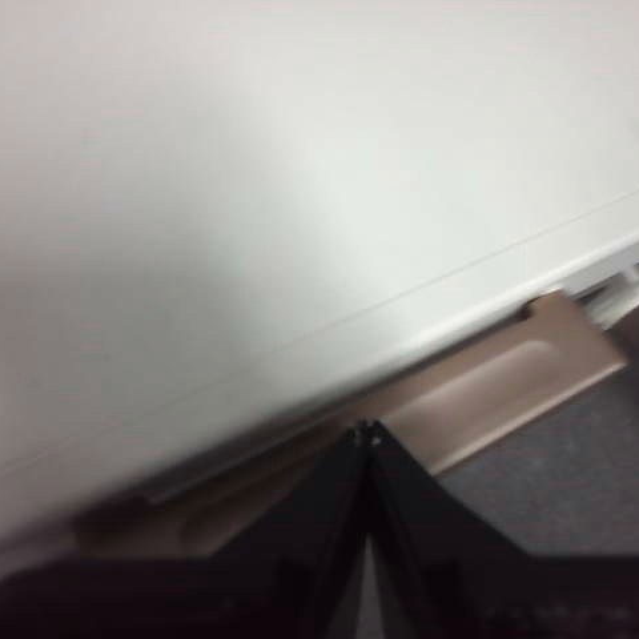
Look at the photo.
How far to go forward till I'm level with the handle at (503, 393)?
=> 3.2 cm more.
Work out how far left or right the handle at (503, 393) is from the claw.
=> 3.4 cm right, more or less.
